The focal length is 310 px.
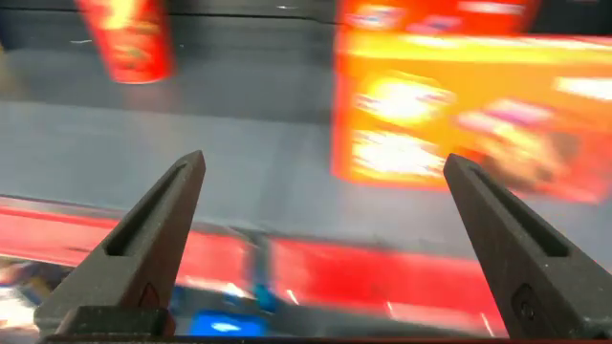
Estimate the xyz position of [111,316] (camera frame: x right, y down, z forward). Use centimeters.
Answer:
(-3.7, 2.8, 5.9)

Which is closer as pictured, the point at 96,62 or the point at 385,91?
the point at 385,91

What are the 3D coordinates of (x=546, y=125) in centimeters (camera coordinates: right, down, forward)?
(14.5, -2.7, 18.6)

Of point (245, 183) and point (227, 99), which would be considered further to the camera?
point (227, 99)

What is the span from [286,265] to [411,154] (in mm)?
108

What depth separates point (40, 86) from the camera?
350 mm

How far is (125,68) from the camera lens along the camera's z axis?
347mm

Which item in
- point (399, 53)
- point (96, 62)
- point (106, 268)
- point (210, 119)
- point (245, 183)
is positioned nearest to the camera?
point (106, 268)

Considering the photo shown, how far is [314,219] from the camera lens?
0.654 feet

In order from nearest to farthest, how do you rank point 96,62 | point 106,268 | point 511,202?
point 106,268
point 511,202
point 96,62

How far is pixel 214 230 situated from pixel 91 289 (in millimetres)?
128

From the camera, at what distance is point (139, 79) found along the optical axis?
354mm

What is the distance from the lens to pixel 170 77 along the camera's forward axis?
1.169ft

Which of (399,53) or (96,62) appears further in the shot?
(96,62)

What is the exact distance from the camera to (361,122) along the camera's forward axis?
198 millimetres

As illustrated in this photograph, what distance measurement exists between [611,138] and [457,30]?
0.567 feet

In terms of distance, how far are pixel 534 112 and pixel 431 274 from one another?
0.370 feet

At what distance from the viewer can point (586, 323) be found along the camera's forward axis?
6.1 centimetres

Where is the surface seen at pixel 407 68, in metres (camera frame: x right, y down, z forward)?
(0.057, -0.057, 0.173)

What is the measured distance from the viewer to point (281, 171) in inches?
9.18

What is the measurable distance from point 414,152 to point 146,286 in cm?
17.7

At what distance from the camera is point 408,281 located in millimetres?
183

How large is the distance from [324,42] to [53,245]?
339 millimetres
